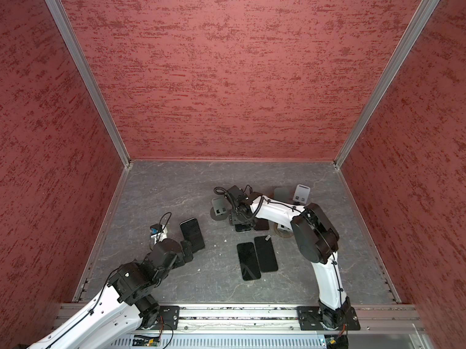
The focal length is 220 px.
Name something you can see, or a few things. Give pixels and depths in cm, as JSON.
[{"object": "black phone", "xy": [266, 251], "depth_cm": 90.3}]
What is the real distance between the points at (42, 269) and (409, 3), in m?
1.455
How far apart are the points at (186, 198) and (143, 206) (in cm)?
20.3
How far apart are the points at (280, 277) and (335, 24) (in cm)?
92.3
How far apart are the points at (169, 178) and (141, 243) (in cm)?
36.2
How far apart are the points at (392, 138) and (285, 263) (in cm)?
66.0
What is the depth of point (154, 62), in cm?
85.4
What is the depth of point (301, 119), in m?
1.056
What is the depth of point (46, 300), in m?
0.707
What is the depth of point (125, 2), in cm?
71.6
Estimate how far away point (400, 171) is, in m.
0.844
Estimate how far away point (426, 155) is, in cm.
73.5
